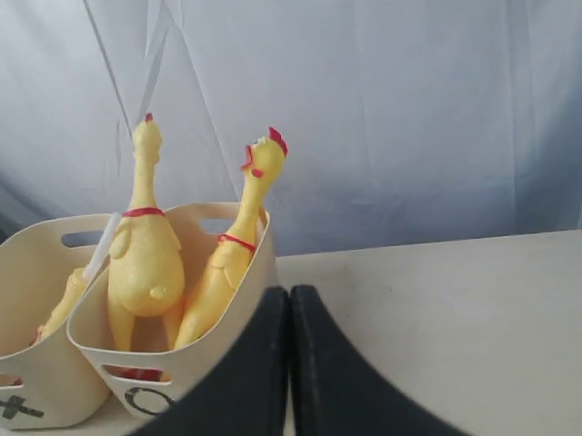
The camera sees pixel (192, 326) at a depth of 50.3 centimetres.
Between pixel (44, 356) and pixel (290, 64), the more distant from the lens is pixel (290, 64).
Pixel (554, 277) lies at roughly 60.4 centimetres from the camera.
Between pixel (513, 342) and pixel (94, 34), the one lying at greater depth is pixel (94, 34).
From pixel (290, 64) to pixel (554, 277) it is 47.5 centimetres.
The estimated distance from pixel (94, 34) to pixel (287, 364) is 72.9 centimetres.
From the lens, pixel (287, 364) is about 9.6 centimetres away.
